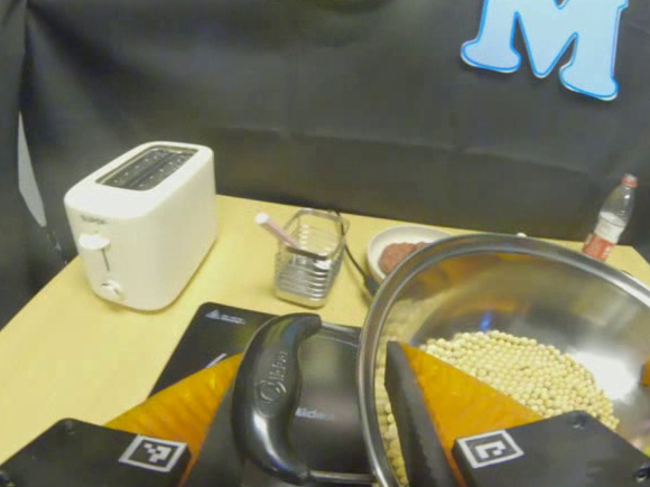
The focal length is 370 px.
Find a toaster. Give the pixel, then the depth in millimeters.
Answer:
(142, 224), 368 millimeters

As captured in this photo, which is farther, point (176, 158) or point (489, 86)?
point (489, 86)

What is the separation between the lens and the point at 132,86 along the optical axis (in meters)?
0.579

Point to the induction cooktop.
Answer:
[226, 330]

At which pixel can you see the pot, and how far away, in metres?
(551, 314), 0.237 metres

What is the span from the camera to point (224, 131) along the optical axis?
64.9 cm

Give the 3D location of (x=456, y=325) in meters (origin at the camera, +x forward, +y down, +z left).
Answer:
(0.230, 0.066, -0.090)

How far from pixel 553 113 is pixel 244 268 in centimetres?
68.8

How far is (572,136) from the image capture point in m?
0.604

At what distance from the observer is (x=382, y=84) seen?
1.914ft

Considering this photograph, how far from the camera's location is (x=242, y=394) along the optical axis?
102 mm

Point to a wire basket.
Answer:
[310, 258]

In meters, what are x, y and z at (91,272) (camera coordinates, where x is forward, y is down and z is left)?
(0.408, 0.056, 0.311)

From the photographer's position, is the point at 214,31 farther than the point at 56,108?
No

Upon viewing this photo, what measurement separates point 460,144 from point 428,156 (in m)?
0.069

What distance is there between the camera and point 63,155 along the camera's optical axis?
2.188ft

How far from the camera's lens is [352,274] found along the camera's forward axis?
57.0cm

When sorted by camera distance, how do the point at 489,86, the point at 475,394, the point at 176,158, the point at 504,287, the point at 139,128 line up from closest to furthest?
the point at 475,394 < the point at 504,287 < the point at 176,158 < the point at 489,86 < the point at 139,128

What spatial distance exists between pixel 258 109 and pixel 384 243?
0.367 metres

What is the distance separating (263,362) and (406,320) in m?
0.108

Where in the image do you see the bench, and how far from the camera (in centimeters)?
(70, 358), 35.2 centimeters

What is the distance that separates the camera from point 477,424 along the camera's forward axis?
0.280ft
